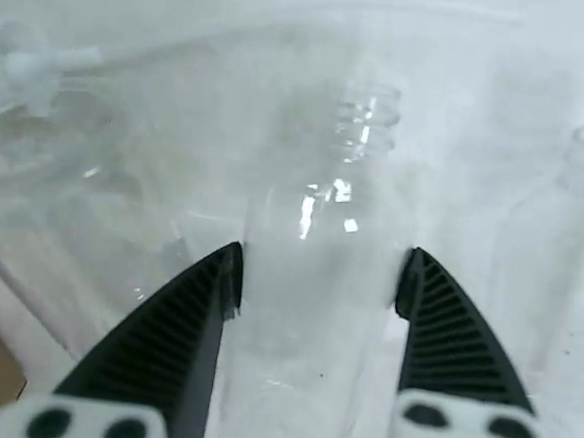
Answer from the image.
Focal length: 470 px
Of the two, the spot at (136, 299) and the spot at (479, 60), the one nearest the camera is the spot at (479, 60).
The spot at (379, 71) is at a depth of 115 millimetres.
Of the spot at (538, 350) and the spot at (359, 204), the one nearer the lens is the spot at (359, 204).
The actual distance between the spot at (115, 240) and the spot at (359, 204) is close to 76 millimetres.
